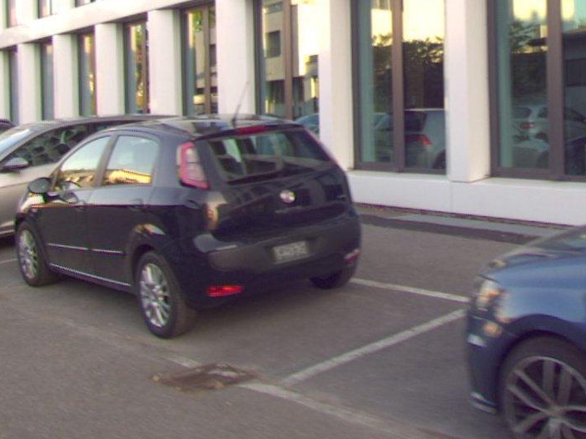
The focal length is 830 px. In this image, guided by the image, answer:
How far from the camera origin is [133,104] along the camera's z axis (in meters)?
18.7

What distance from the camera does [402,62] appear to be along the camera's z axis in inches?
428

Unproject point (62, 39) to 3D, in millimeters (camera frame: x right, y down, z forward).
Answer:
(-5461, -4240, 20640)

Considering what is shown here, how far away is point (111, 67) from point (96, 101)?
85cm

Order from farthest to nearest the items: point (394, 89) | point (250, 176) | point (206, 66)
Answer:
point (206, 66) > point (394, 89) > point (250, 176)

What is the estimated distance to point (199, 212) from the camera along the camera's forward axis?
5741 millimetres

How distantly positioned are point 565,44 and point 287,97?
220 inches

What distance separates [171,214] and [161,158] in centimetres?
49

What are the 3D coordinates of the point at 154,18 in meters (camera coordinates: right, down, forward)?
(-2.62, -3.75, 16.17)

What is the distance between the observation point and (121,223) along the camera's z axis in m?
6.29

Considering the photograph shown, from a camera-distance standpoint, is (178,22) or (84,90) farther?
(84,90)

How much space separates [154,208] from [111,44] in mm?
13323

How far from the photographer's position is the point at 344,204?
6.35m

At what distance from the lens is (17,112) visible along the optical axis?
84.1ft

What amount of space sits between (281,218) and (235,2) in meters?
8.68

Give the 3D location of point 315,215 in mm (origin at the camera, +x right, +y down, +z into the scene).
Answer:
(179, -27, 6205)

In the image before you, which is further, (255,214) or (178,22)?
(178,22)

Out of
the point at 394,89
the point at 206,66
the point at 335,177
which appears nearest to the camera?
the point at 335,177

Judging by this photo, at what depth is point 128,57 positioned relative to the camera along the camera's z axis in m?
18.6

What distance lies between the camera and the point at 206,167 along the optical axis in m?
6.09

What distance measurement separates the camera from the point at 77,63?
20686mm

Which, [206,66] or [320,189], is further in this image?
[206,66]

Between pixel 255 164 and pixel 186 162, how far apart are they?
507 mm
